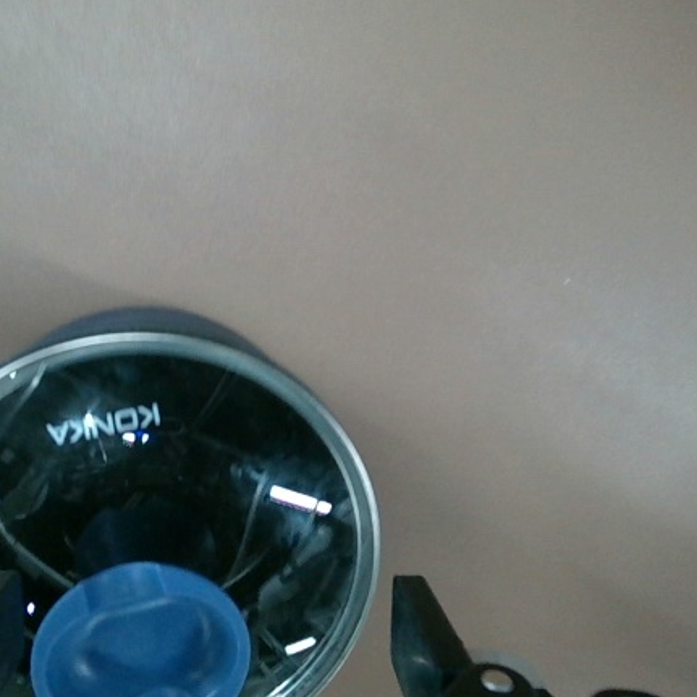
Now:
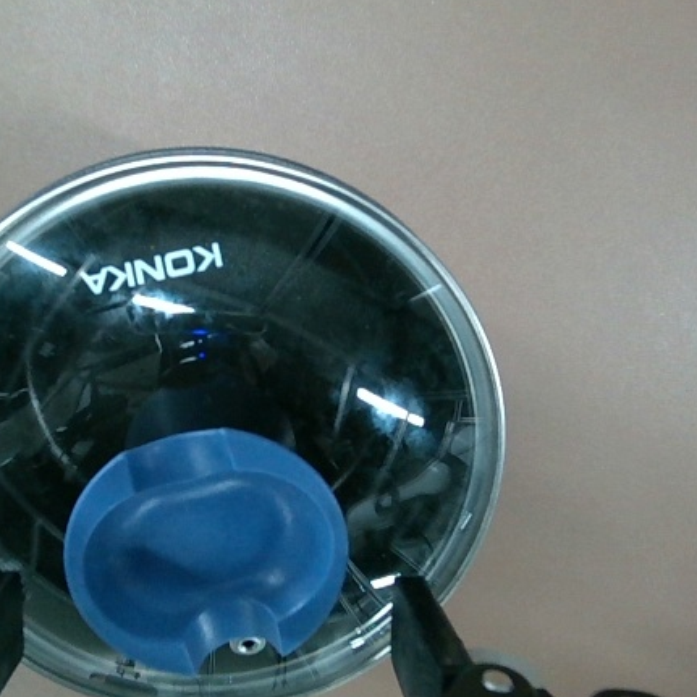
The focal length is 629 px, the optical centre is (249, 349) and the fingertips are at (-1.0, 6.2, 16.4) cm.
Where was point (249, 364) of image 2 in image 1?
[179, 486]
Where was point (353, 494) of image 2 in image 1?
[264, 575]
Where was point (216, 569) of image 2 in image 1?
[149, 664]
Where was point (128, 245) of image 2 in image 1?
[85, 402]
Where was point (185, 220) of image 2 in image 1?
[131, 384]
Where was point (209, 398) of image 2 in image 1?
[147, 524]
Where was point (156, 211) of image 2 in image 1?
[108, 377]
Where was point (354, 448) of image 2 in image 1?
[263, 538]
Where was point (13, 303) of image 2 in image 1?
out of view
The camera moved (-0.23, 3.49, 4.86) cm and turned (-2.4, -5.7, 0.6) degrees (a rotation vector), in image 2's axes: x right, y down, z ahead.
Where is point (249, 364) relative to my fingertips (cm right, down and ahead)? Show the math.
In image 1: (179, 486)
Lens distortion: small
Corrected for the turn = (179, 486) rotated by (2.4, 5.7, -0.6) degrees = (243, 458)
Parallax in y = 458 - 364 = 94 px
Pixels from centre = 458 - 349 = 109 px
Depth = (focal length * move down - pixels from centre * move ahead) / parallax = (629 * 3.49 - 109 * 4.86) / 94 = (2195.21 - 529.74) / 94 = 1665.47 / 94 = 17.7 cm
Right of the camera = (x - centre x) * depth / focal length = (249 - 249) * 17.7 / 629 = 0.0 cm
Down from the camera = (y - centre y) * depth / focal length = (364 - 349) * 17.7 / 629 = 0.4 cm
Offset = (right, down, depth) - fingertips = (0.0, 0.4, 17.7) - (-1.0, 6.2, 16.4) = (1.0, -5.8, 1.3) cm
Between the fingers? no
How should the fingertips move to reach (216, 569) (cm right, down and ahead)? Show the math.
In image 1: (149, 664)
Lens distortion: small
Corrected for the turn = (149, 664) rotated by (2.4, 5.7, -0.6) degrees = (217, 629)
Parallax in y = 629 - 569 = 60 px
Pixels from centre = 629 - 349 = 280 px
Depth = (focal length * move down - pixels from centre * move ahead) / parallax = (629 * 3.49 - 280 * 4.86) / 60 = (2195.21 - 1360.8) / 60 = 834.41 / 60 = 13.9 cm
Right of the camera = (x - centre x) * depth / focal length = (216 - 249) * 13.9 / 629 = -0.7 cm
Down from the camera = (y - centre y) * depth / focal length = (569 - 349) * 13.9 / 629 = 4.9 cm
Offset = (right, down, depth) - fingertips = (-0.7, 4.9, 13.9) - (-1.0, 6.2, 16.4) = (0.3, -1.3, -2.5) cm
Between the fingers? maybe
